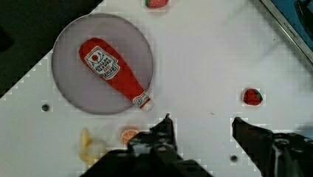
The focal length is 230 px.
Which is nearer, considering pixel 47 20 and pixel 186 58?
pixel 186 58

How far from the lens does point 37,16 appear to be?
1.197 metres

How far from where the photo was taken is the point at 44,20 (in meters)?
1.201

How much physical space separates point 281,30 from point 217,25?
16.6 cm

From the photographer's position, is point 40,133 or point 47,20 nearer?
point 40,133

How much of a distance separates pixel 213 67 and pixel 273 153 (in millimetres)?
467

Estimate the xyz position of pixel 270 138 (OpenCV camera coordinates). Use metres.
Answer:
(0.062, 0.030, 0.129)

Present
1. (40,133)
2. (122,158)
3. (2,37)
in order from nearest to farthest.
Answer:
1. (122,158)
2. (40,133)
3. (2,37)

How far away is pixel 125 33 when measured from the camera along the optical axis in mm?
553

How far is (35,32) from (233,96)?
3.603 feet

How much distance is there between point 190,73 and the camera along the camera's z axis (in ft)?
1.886

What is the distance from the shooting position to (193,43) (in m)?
0.575

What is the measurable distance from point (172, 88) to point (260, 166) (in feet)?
1.429

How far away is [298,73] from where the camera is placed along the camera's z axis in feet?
1.920

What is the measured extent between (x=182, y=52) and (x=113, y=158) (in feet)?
1.616

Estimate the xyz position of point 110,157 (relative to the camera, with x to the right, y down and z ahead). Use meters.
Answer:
(-0.022, 0.032, 0.102)

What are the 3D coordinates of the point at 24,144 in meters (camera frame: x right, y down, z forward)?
(-0.330, 0.143, 0.555)

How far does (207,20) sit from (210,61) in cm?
10.5

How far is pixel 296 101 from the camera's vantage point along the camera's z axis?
583 mm

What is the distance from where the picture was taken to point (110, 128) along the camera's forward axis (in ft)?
1.862

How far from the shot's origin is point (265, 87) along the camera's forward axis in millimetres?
581

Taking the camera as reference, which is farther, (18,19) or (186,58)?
(18,19)

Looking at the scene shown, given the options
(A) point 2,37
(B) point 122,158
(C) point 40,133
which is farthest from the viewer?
(A) point 2,37
